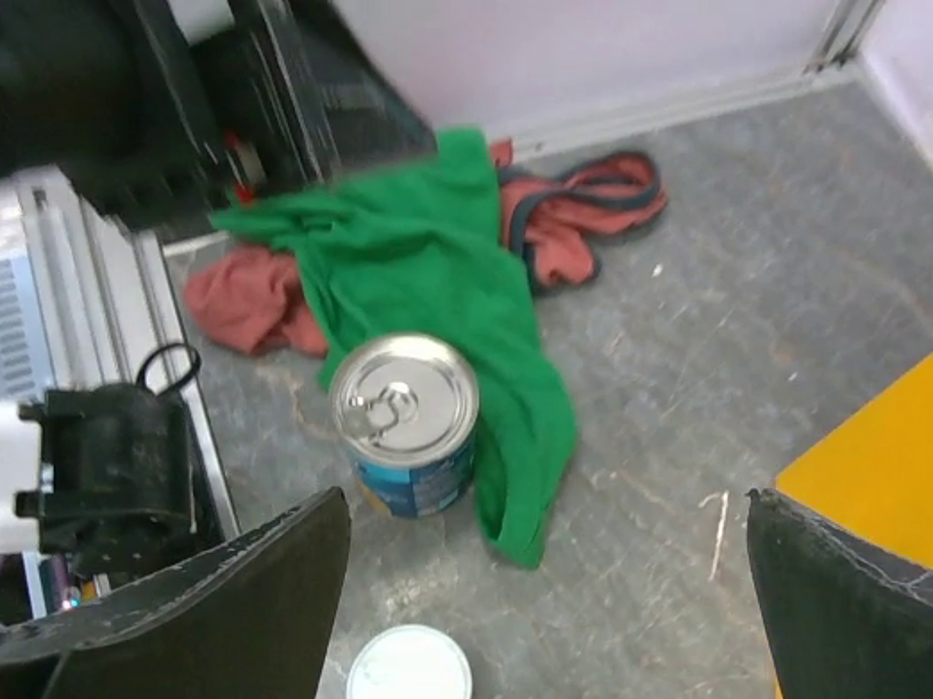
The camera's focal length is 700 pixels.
To group a napkin with the red cloth seen at (245, 299), which side of the photo, right or left, should it be placed on?
(a) right (b) left
(b) left
Should a centred tool travel away from or towards the right side of the frame to grab the red cloth seen at (245, 299)?
(a) towards (b) away from
(b) away from
